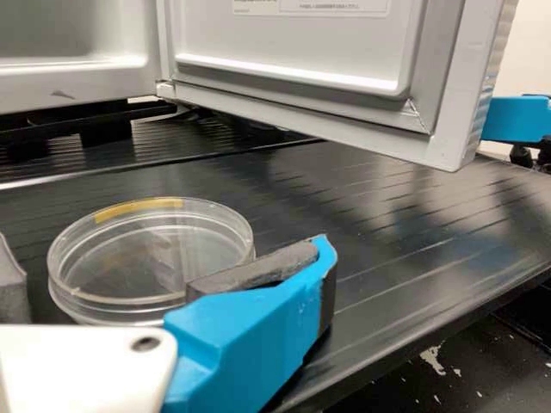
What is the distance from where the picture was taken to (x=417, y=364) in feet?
1.180

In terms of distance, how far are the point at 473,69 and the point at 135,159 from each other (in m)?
0.287

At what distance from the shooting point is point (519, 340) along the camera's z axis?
0.391m

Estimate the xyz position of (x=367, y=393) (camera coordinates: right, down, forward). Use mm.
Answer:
(80, 161, 330)

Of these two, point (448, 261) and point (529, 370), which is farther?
point (529, 370)

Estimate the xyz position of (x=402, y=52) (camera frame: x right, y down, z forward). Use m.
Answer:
(0.080, -0.093, 0.238)

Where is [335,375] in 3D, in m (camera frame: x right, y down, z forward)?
(0.024, 0.065, 0.148)

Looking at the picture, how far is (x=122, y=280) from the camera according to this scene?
0.188 metres

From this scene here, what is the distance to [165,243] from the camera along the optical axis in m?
0.215

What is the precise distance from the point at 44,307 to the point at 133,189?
13.9cm

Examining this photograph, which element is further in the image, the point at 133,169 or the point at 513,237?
the point at 133,169

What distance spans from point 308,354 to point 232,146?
0.966 ft

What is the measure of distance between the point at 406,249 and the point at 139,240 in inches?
6.09

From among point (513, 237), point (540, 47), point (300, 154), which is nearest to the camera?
point (513, 237)

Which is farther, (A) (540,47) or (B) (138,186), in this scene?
(A) (540,47)

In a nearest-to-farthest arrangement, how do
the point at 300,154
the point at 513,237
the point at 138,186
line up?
the point at 513,237 < the point at 138,186 < the point at 300,154

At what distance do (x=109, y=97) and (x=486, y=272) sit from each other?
391 mm

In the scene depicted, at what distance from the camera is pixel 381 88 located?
25.0 cm

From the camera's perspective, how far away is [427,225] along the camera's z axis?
10.35 inches

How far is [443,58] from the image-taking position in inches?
8.84

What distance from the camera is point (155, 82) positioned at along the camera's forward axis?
18.42 inches

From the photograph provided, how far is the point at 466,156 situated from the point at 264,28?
18.6 centimetres

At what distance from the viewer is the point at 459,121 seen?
230 mm
